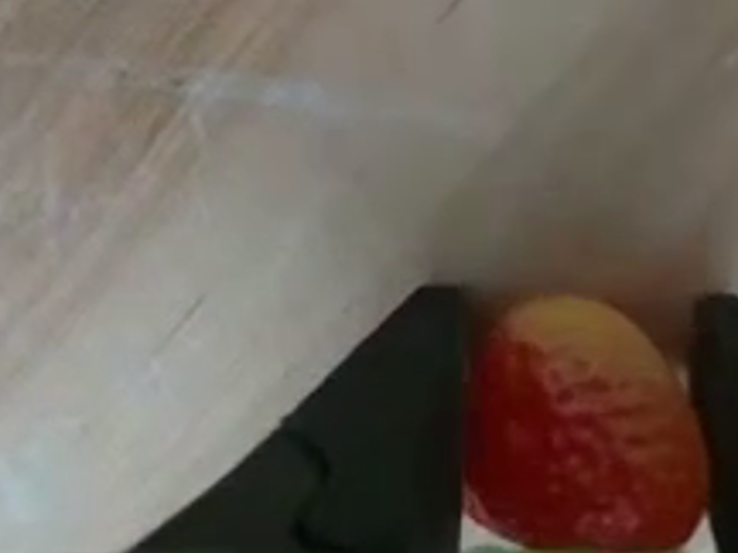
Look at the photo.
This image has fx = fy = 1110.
the surface at [59, 295] depth from viewpoint - 11.0 cm
the small strawberry seen at [585, 431] observed depth - 9.3 cm
the surface at [66, 230] distance from lens - 10.7 cm
the surface at [698, 541] distance to camera - 10.9 cm
measured depth of the surface at [538, 332] - 9.6 cm
